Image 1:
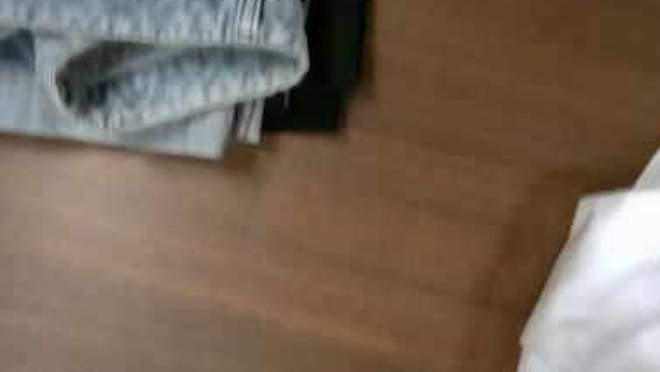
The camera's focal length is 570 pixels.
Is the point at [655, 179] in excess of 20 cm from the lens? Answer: Yes.
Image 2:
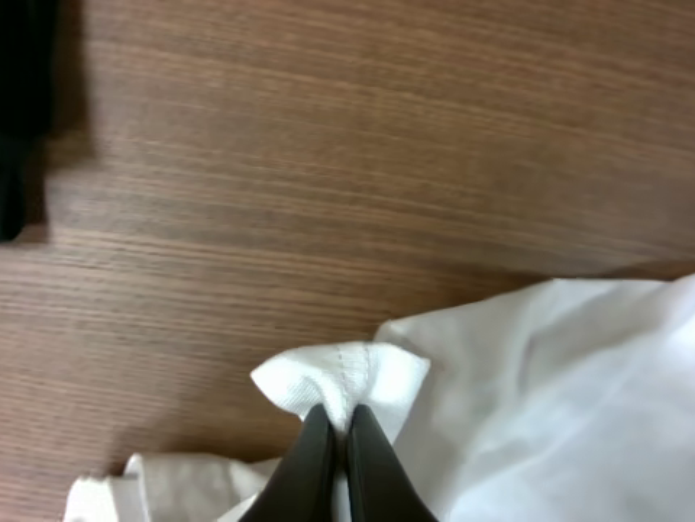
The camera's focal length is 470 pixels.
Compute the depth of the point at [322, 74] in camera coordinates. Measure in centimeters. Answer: About 17.8 cm.
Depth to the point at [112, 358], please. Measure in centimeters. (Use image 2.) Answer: About 16.7 cm.
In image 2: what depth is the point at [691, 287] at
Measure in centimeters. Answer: About 18.8 cm.
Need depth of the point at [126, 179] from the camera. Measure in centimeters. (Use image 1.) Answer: About 36.7 cm.
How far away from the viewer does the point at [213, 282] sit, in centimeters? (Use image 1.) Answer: About 36.1 cm.
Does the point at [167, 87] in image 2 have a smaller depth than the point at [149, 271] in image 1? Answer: Yes.
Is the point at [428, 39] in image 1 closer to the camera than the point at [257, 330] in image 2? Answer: No.
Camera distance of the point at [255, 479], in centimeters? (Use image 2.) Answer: About 16.5 cm.
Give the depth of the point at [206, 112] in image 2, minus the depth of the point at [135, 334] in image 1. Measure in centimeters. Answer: -18.2 cm.
